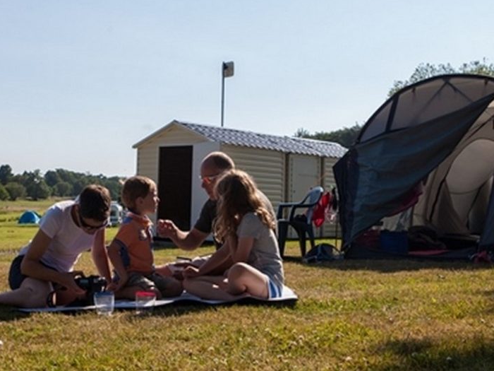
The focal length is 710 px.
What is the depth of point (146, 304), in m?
4.914
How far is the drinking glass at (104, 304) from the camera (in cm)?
481.6
